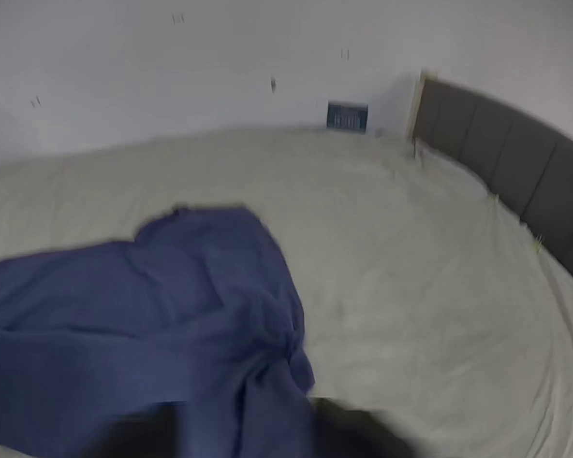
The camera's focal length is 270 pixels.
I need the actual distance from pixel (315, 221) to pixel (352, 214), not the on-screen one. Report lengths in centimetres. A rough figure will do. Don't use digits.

eight centimetres

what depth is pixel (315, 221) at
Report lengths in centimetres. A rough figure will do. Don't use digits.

forty-nine centimetres

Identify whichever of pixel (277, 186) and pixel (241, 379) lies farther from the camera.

pixel (277, 186)

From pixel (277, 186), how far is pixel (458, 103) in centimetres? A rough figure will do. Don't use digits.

seventy-three centimetres

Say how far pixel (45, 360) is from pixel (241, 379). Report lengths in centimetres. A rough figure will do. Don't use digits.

twenty-five centimetres

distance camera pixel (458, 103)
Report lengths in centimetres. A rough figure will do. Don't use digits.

seventy-eight centimetres

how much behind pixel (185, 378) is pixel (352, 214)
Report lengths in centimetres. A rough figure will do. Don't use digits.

twenty-nine centimetres

